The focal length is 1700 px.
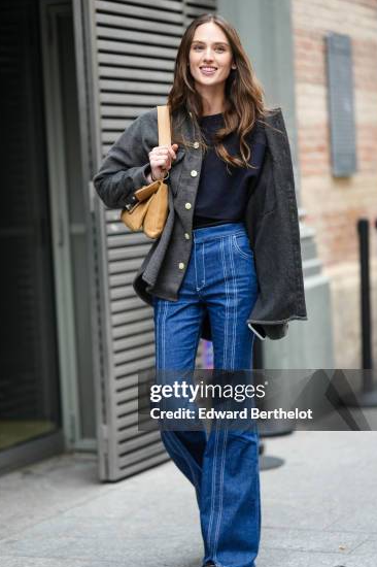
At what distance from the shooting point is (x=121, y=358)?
8.46m

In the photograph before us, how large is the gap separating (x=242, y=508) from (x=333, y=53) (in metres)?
6.32

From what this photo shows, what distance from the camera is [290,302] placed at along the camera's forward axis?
5884 millimetres

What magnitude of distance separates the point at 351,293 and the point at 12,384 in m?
3.04

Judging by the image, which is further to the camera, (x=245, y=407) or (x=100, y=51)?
(x=100, y=51)

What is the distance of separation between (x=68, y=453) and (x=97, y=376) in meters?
1.32

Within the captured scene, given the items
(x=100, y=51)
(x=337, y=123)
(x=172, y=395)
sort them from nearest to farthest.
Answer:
(x=172, y=395) → (x=100, y=51) → (x=337, y=123)

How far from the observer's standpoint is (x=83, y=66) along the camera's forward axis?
8.15 metres

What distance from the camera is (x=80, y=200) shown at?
9.35m

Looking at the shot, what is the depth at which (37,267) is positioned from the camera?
31.6 feet

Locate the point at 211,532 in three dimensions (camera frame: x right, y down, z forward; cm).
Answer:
(8, 87, 594)

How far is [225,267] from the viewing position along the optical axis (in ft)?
19.4

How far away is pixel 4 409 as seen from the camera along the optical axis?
9859 mm

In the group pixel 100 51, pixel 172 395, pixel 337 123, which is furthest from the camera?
pixel 337 123

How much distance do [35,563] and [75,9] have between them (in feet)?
9.29

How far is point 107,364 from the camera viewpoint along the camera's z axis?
8.36 metres

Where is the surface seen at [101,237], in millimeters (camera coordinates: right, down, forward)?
(-424, -223, 8274)

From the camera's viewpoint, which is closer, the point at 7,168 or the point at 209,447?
the point at 209,447

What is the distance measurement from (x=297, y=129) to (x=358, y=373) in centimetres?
164

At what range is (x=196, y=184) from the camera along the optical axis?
19.3 feet

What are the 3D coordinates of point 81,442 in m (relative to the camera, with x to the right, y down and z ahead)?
(-0.60, 0.89, 9.51)

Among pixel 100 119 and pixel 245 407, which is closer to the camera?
pixel 245 407

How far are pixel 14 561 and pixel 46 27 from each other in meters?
3.56
